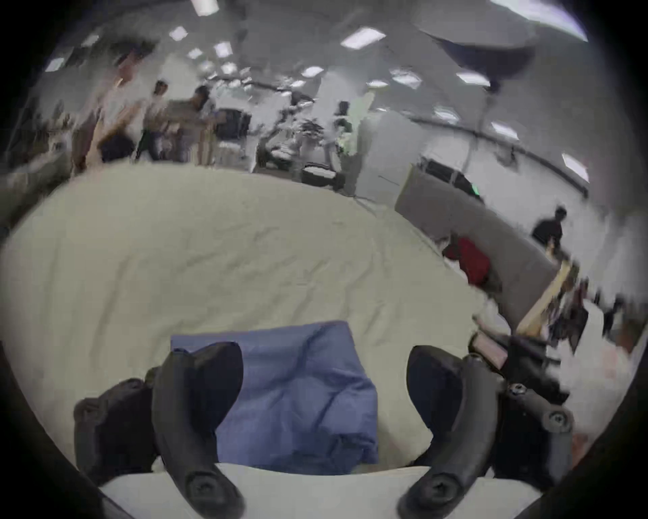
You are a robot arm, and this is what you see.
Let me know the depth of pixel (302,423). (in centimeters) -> Around 15.9 centimeters.
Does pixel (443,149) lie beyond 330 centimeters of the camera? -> Yep
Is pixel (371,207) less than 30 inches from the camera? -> Nope
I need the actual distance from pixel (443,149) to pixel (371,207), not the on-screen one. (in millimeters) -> Around 7569 millimeters, point to point.
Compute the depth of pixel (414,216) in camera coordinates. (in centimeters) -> Depth: 116.9 centimeters.
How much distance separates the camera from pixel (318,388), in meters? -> I'd estimate 0.199 meters.
